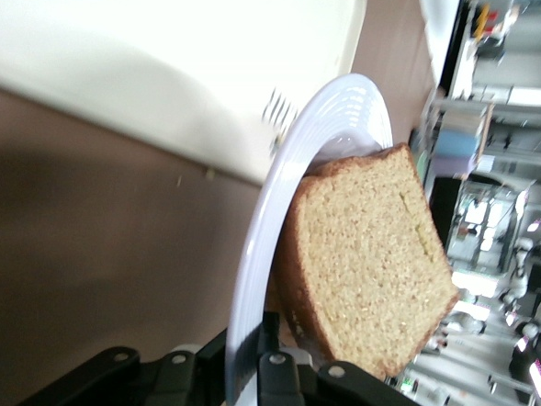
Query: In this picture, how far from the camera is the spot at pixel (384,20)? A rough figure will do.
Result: Around 0.56 m.
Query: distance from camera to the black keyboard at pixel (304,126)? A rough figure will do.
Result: I can't answer that: there isn't a black keyboard in the photo.
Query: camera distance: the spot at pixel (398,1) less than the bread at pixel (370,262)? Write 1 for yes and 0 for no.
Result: 0
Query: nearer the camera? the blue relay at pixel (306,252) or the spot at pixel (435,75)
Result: I can't see the blue relay here.
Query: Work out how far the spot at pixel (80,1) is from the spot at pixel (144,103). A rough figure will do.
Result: Just about 0.06 m.
